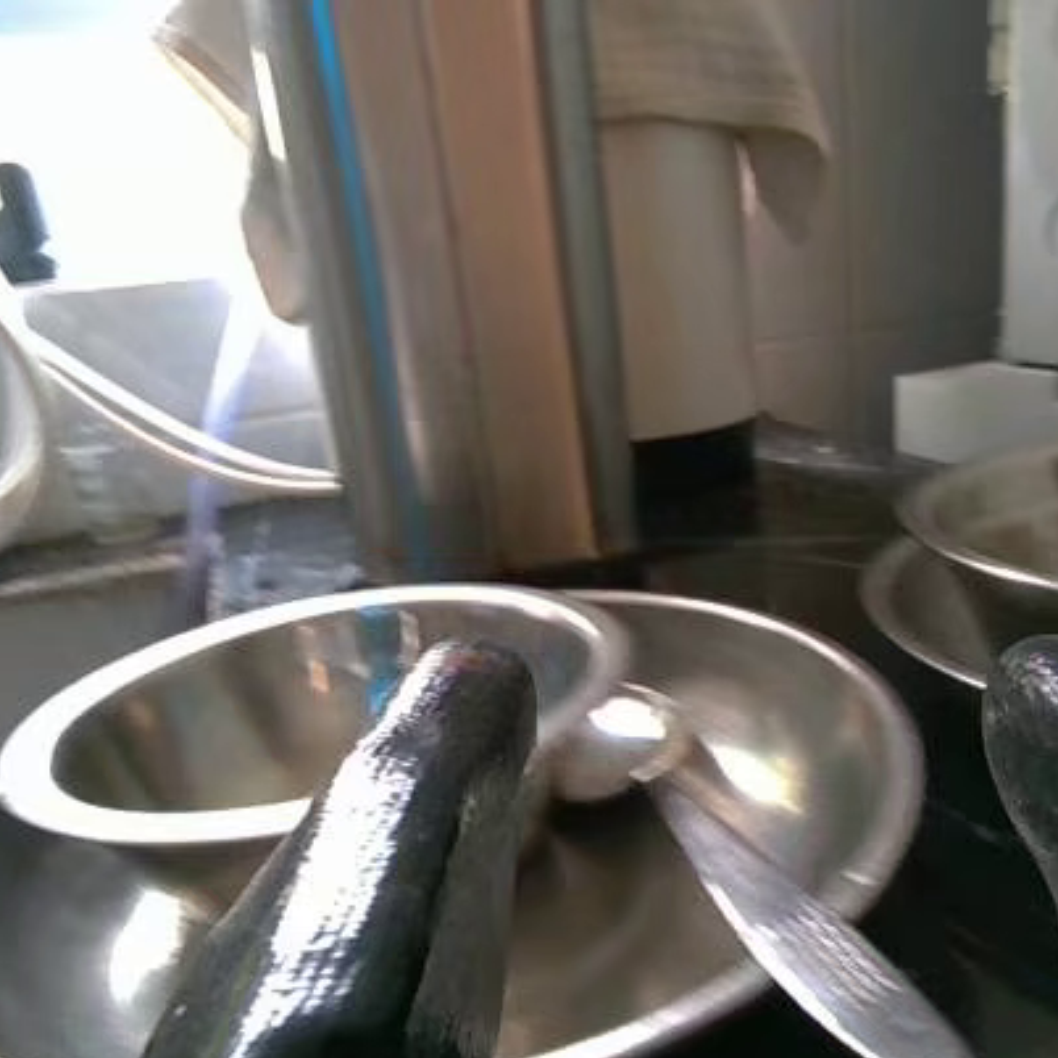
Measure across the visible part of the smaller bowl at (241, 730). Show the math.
Real size ≈ 11.7 cm
Opposite edges: (10, 805), (606, 614)
Size in pixels = √((606 - 10)² + (805 - 614)²) = 626 px
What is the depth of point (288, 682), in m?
0.239
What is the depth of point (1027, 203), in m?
0.508
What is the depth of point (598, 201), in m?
0.354
